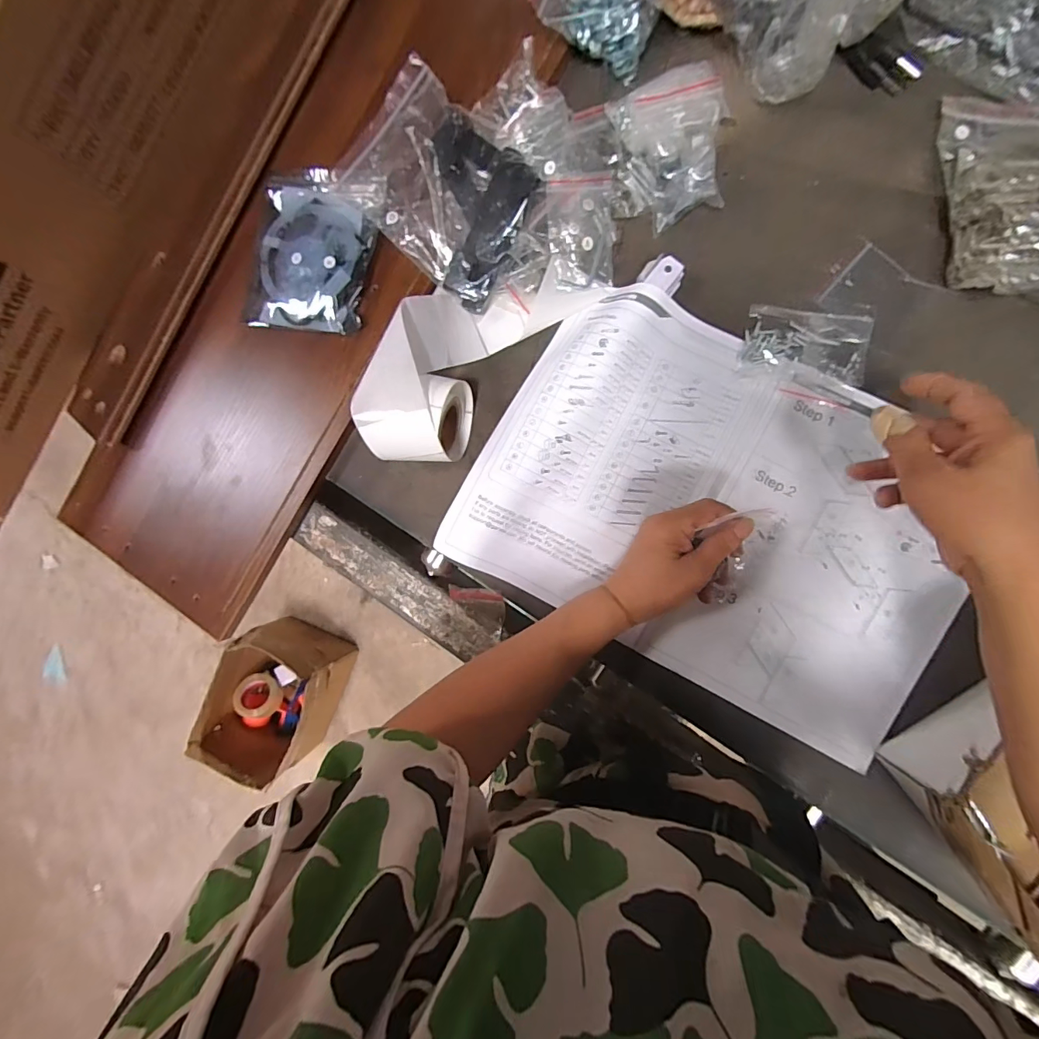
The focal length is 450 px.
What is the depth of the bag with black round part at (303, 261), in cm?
42.2
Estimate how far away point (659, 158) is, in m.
0.361
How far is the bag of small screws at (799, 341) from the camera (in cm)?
37.5
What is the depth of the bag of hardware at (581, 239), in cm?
39.0
